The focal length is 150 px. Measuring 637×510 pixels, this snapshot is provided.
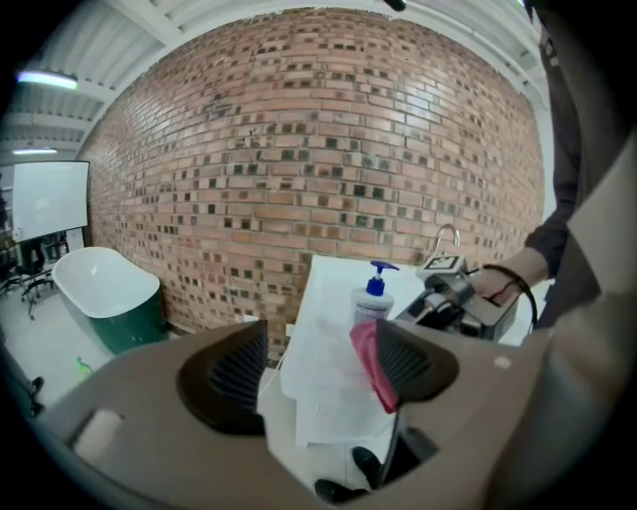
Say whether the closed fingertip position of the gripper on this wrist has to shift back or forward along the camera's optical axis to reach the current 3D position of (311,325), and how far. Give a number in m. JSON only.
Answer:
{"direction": "forward", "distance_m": 0.190}

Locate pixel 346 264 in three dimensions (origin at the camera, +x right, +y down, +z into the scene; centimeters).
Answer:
(11.4, 5.2, 62.8)

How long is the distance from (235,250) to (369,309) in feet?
2.198

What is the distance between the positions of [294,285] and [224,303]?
0.461 m

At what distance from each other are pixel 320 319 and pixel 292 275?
1.254ft

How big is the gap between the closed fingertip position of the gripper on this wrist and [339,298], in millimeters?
349

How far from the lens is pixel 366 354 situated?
174 millimetres

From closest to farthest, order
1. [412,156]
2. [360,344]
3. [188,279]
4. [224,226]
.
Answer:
1. [360,344]
2. [412,156]
3. [224,226]
4. [188,279]

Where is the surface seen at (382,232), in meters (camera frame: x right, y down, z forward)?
(0.270, -0.085, 0.614)

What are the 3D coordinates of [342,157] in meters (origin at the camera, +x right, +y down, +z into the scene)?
(0.093, -0.381, 0.544)

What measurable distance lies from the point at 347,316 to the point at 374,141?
2.152ft

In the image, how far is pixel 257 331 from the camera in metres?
0.077

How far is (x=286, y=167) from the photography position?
22.23 inches

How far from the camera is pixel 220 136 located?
0.531m

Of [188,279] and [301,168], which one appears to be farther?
[188,279]

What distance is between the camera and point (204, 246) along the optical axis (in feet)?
2.234

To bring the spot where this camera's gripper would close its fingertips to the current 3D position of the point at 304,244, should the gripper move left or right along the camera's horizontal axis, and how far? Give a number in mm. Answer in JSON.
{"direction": "left", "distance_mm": 77}

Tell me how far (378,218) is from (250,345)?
633 mm

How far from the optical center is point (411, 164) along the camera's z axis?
529mm

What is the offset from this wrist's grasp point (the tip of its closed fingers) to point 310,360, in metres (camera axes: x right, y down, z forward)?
(-0.025, 0.130, 0.113)

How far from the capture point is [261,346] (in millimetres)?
78

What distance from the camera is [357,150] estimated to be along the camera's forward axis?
53.2cm

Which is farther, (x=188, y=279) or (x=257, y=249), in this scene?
(x=188, y=279)

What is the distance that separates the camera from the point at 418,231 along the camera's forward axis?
602 mm

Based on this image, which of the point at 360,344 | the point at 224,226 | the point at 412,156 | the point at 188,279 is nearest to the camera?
the point at 360,344

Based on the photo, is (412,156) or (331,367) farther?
(412,156)

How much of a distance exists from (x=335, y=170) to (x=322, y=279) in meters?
0.431
